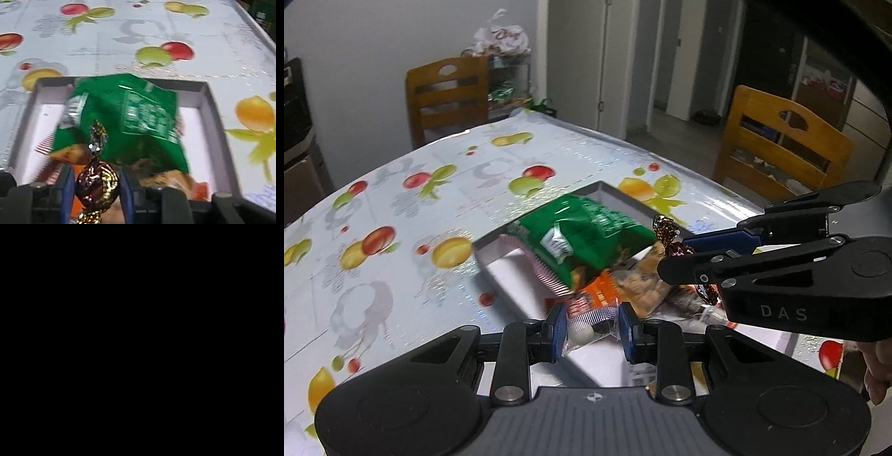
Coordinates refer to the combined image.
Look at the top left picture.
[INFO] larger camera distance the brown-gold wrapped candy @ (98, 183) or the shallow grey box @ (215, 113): The shallow grey box
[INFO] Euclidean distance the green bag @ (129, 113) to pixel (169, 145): 4.2 centimeters
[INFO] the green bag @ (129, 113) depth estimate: 25.3 centimeters
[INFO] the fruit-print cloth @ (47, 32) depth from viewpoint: 49.2 centimeters
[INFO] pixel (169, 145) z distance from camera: 24.6 centimeters
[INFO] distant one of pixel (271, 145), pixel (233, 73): Pixel (233, 73)
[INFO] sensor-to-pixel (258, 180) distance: 29.1 centimeters
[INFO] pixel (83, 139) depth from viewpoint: 25.7 centimeters
